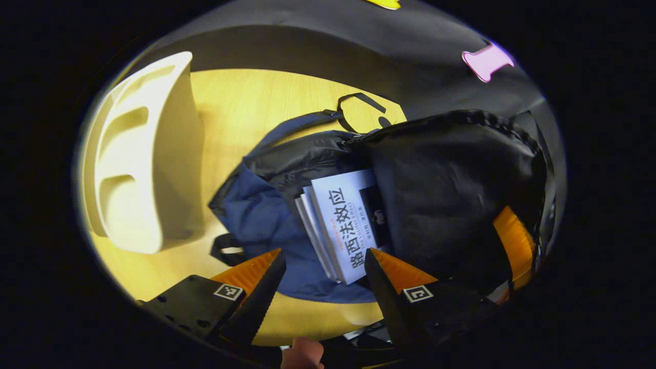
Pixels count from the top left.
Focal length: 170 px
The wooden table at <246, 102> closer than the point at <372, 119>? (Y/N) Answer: Y.
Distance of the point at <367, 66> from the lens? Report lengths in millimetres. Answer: Approx. 312 mm.
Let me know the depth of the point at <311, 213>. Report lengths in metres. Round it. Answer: Approx. 0.20 m.
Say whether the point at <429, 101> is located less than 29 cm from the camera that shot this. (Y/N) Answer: N.
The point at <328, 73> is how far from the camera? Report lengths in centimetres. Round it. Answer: Approx. 35 cm.
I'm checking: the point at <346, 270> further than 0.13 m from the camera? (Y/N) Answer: Y.
